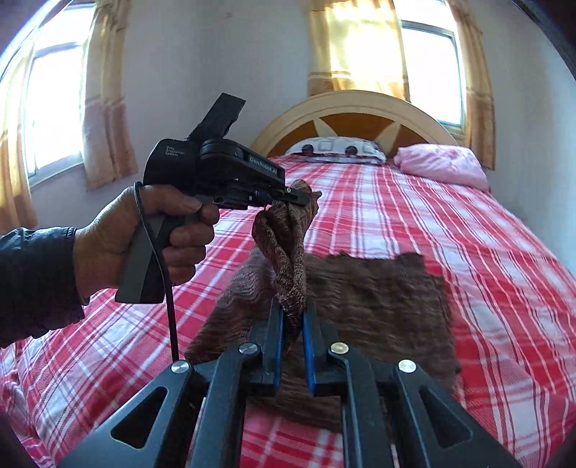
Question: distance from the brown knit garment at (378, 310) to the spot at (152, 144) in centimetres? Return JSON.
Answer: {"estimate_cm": 184.1}

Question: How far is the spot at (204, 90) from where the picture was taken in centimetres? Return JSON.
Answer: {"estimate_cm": 165.8}

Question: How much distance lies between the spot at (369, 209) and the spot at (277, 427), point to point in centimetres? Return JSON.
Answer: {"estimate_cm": 53.6}

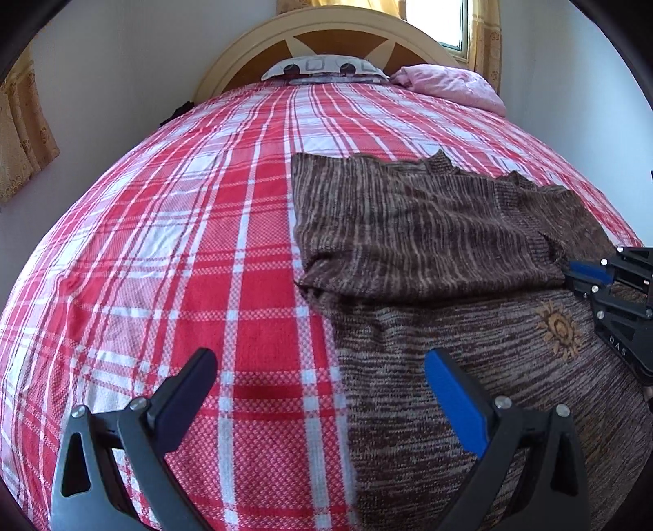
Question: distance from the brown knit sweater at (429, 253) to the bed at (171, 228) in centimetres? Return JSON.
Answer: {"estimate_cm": 21.4}

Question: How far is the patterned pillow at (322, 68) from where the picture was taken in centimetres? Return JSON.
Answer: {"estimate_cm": 88.5}

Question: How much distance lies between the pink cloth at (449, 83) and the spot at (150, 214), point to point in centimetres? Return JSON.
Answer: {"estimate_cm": 132.6}

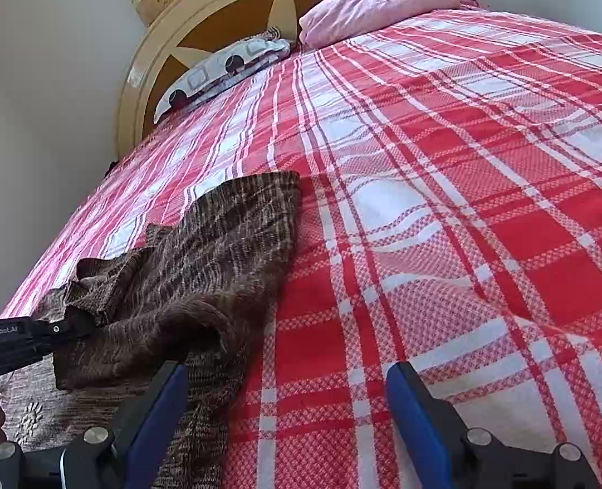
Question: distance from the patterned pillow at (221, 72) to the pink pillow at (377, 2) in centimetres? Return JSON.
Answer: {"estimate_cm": 64.5}

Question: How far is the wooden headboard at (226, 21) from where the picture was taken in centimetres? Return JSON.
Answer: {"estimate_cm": 134.1}

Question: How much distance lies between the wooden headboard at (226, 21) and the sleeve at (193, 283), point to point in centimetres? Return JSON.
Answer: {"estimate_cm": 158.2}

